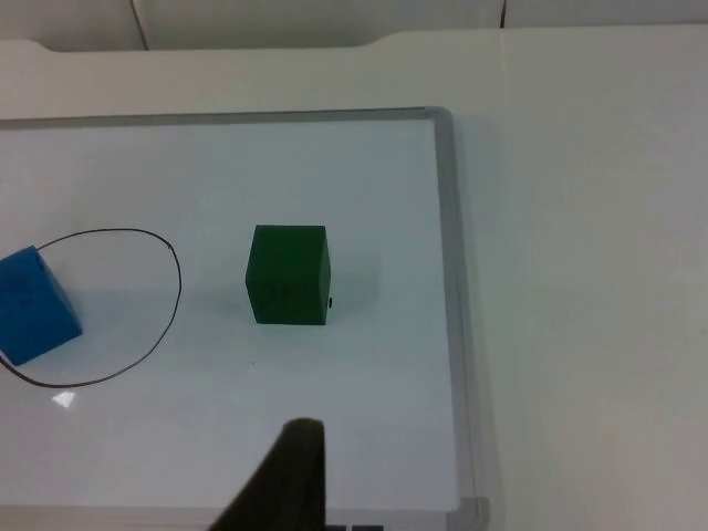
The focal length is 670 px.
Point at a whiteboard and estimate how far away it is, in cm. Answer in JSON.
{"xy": [173, 434], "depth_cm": 42.1}
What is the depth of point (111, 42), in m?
0.765
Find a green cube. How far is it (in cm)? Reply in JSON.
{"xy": [289, 273], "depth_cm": 43.1}
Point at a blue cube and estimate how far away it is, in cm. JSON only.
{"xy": [38, 315], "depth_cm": 44.0}
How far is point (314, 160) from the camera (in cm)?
57.8
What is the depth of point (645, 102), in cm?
60.3
